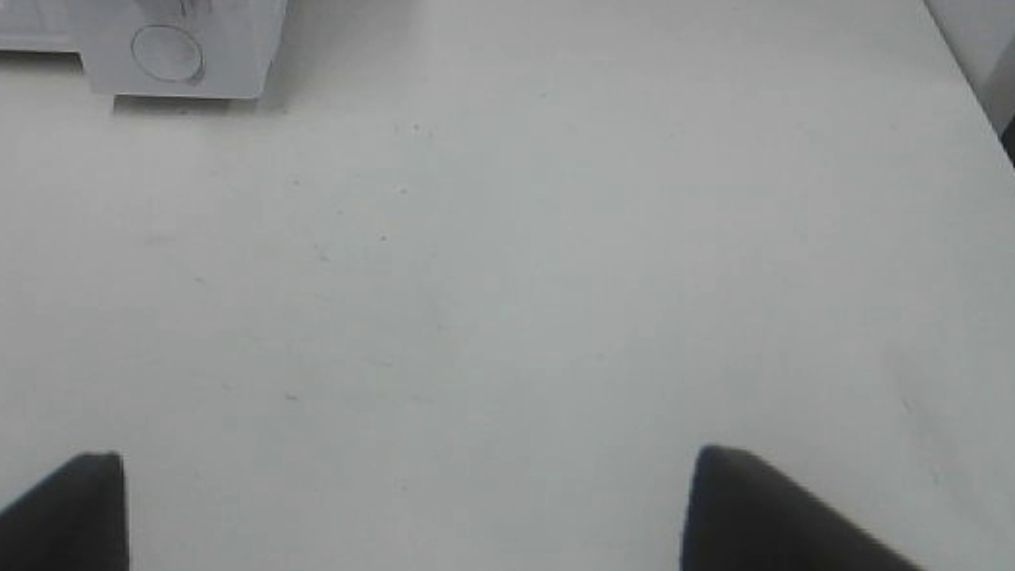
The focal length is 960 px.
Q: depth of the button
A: That's 0.498 meters.
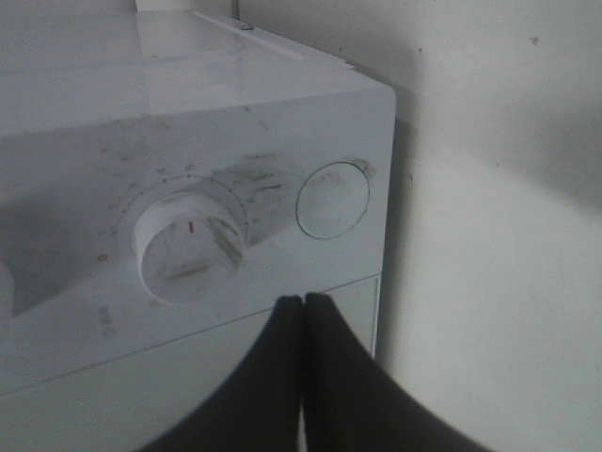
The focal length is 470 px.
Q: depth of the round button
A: That's 0.198 meters.
